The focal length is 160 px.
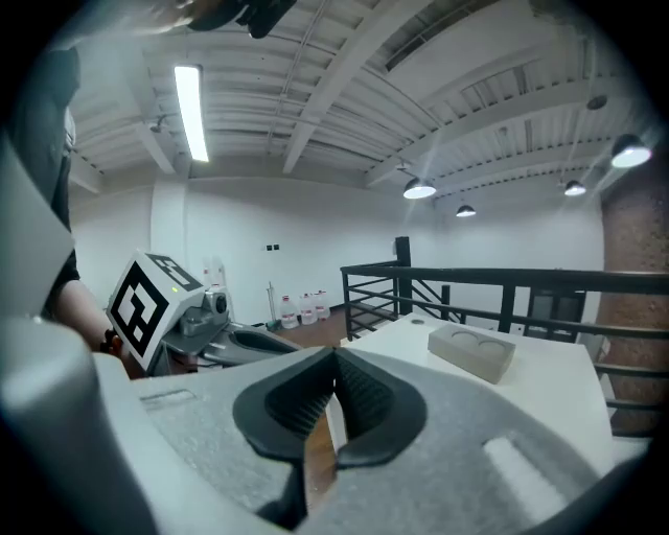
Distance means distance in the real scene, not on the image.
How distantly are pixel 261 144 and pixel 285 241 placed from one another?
1.633m

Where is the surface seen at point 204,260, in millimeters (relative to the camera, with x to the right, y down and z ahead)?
(-1935, -152, 1970)

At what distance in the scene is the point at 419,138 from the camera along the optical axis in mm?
1953

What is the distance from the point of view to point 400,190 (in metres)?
3.922

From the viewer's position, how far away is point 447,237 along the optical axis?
4673mm

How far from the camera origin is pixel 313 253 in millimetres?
2834

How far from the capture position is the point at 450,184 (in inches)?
121.78

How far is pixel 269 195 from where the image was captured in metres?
2.408

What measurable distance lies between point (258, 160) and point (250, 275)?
197.6 cm

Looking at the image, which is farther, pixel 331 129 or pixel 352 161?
pixel 352 161

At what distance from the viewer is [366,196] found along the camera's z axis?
3.358 m

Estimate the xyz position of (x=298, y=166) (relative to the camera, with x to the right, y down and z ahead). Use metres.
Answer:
(-0.660, -1.932, 2.580)

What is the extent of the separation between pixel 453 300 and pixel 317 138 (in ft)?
18.751

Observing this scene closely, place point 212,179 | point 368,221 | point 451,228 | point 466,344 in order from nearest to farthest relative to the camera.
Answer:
1. point 466,344
2. point 212,179
3. point 368,221
4. point 451,228

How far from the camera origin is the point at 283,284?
2.591 m

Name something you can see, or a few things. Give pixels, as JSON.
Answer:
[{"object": "grey box", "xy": [474, 350]}]

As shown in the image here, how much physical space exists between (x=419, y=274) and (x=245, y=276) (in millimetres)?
2362

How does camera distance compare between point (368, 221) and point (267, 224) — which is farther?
point (368, 221)
